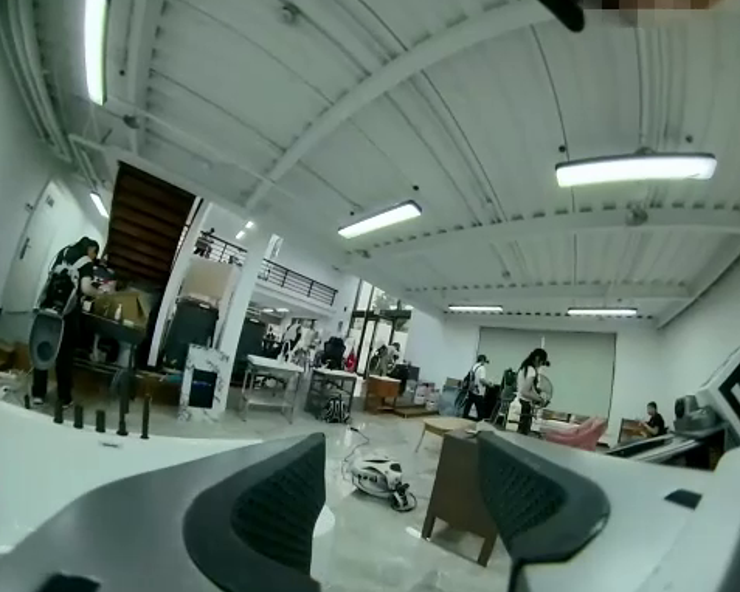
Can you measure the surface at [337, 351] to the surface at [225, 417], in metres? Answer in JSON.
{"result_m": 2.54}
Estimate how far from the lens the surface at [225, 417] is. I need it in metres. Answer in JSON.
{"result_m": 2.50}
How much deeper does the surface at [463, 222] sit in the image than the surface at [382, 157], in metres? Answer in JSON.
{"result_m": 0.56}
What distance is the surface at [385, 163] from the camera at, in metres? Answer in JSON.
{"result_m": 2.12}
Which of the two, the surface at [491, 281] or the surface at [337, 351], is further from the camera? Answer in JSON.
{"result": "surface at [337, 351]"}
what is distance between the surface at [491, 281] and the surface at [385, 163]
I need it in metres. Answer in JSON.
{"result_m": 2.84}
